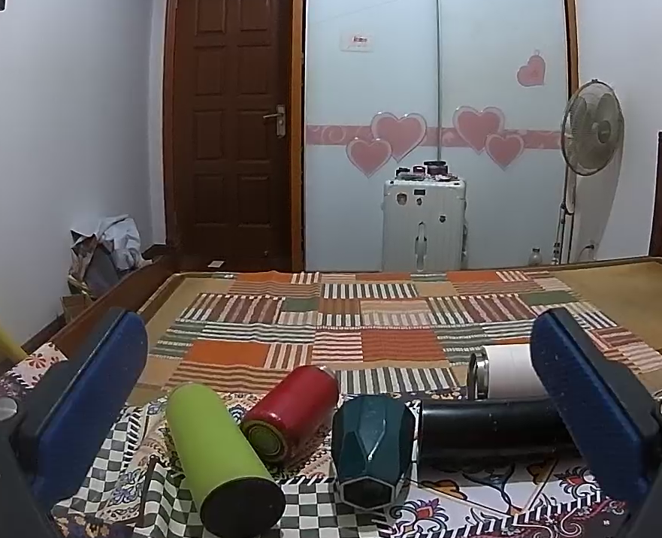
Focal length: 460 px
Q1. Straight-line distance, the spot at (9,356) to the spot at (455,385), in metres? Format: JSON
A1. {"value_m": 1.400}

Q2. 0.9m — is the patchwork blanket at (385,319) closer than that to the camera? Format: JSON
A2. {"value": false}

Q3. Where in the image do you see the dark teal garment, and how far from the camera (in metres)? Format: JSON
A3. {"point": null, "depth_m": null}

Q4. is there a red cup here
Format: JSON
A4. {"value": true}

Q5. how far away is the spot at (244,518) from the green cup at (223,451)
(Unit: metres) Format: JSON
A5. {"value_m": 0.057}

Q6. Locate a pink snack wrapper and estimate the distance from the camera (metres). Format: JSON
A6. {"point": null, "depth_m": null}

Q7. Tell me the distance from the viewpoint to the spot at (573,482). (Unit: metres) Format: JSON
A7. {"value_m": 0.348}

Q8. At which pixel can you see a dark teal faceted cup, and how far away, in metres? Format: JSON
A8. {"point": [373, 451], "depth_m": 0.349}

